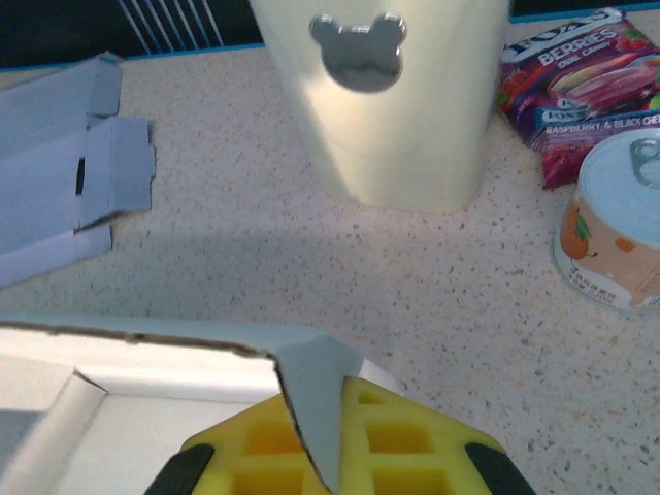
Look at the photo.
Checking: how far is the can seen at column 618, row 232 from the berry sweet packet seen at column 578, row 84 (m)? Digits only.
0.152

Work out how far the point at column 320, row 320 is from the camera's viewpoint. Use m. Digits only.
0.251

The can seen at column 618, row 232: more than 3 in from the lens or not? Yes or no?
Yes.

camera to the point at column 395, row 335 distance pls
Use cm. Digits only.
23.5

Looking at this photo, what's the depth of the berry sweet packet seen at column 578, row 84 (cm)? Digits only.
27.7

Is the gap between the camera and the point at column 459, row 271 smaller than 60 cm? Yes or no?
Yes.

